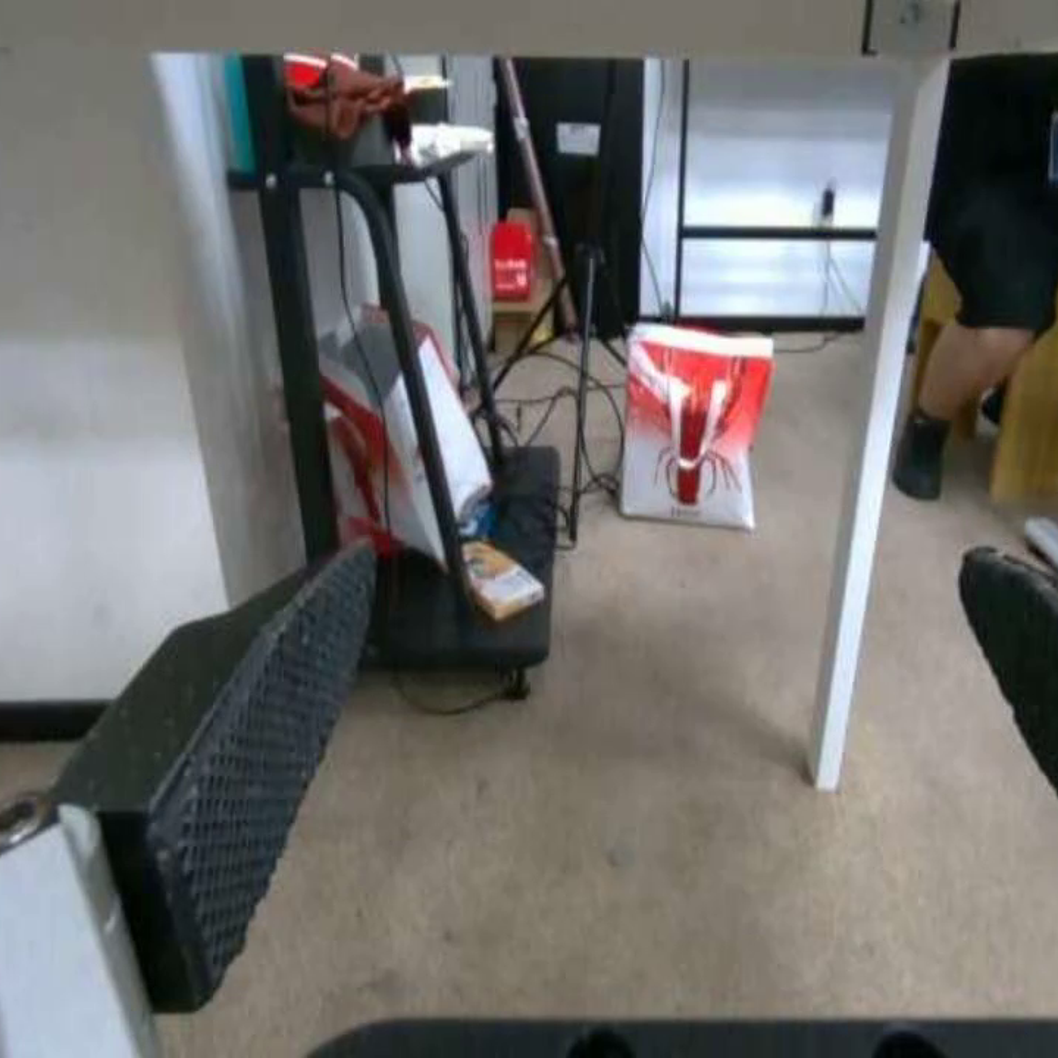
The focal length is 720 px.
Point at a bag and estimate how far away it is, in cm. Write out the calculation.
Location: (697, 387)
Edge pixels: (627, 419), (754, 432)
Size in pixels = √((754 − 627)² + (432 − 419)²) = 128 px
Physical size ≈ 26.2 cm
Distance = focal length × physical size / size in pixels = 720 × 26.2 / 128 = 147.4 cm
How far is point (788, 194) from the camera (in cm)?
283.3
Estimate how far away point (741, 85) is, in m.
2.685
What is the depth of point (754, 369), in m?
1.439
